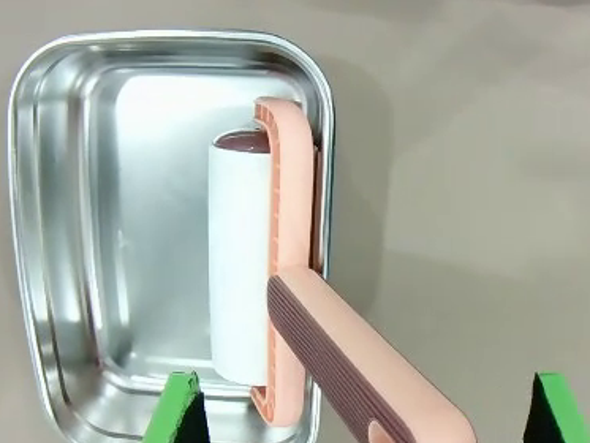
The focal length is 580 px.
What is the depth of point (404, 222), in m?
0.267
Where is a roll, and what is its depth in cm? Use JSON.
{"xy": [239, 189], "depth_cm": 20.9}
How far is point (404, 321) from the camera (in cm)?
28.2
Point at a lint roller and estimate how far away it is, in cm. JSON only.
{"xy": [418, 439], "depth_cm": 11.7}
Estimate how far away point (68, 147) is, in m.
0.233
